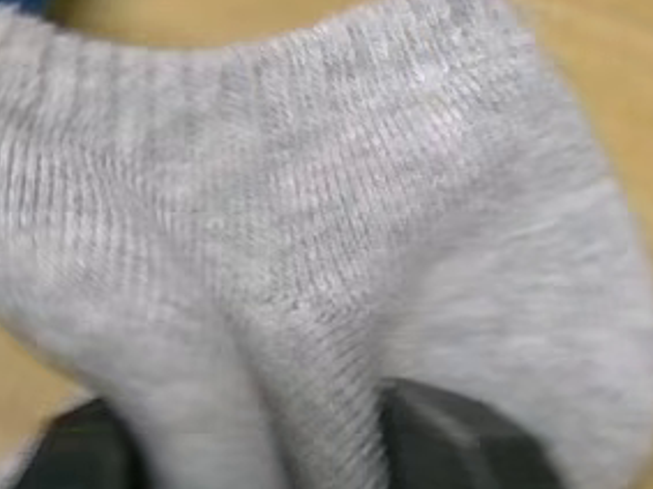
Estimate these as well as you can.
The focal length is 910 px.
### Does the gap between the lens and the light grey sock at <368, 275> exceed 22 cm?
No.

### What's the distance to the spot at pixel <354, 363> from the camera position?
Its depth is about 10.0 cm.

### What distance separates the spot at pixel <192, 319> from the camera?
Approximately 8.8 cm.

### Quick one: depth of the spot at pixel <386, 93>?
About 12.0 cm.

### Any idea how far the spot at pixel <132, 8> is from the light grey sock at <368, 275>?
Around 5.5 cm.

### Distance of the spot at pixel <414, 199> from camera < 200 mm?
Yes.

